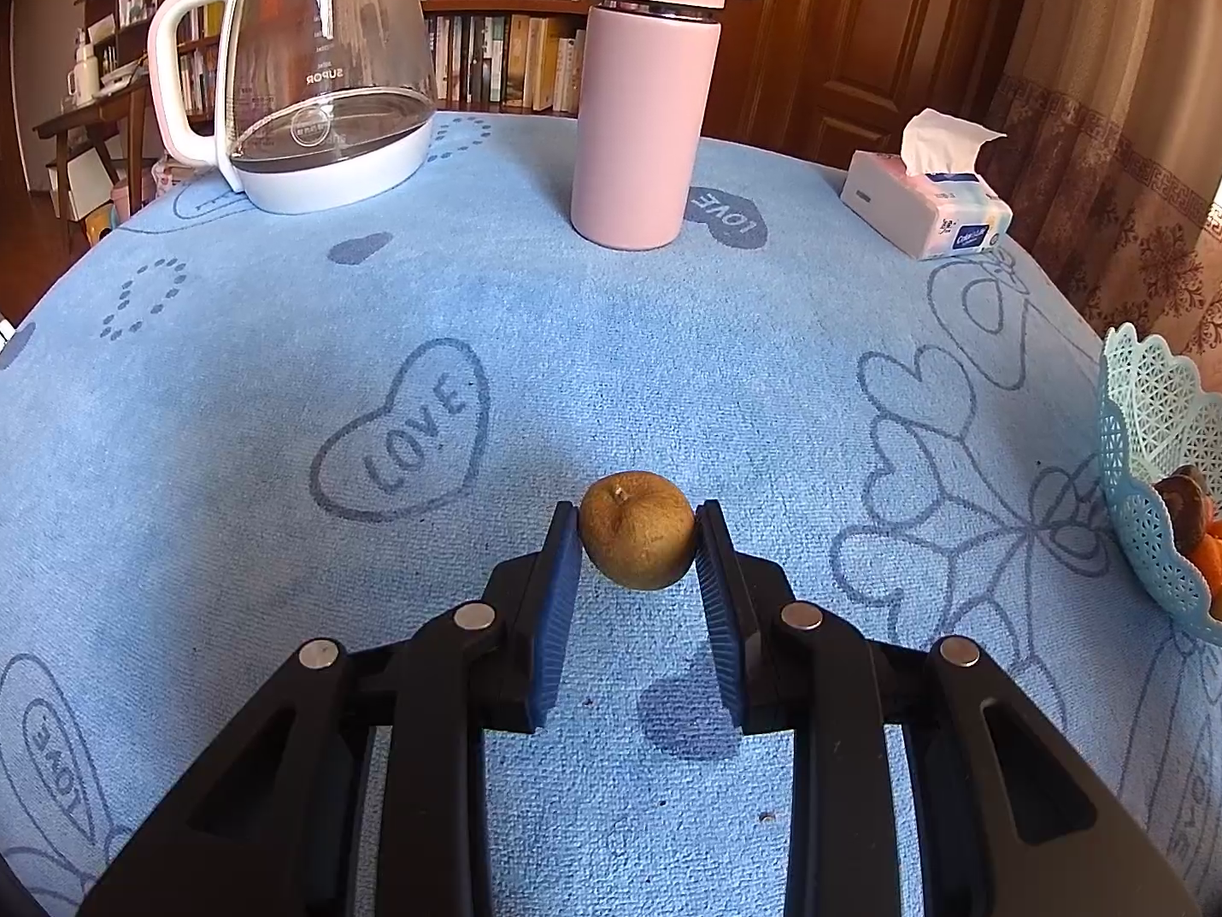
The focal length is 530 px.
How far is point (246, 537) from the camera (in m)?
0.124
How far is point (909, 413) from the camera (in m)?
0.209
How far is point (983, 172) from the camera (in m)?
0.822
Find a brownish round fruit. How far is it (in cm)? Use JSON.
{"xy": [635, 518], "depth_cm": 10.7}
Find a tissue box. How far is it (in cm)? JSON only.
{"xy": [939, 213], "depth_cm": 29.9}
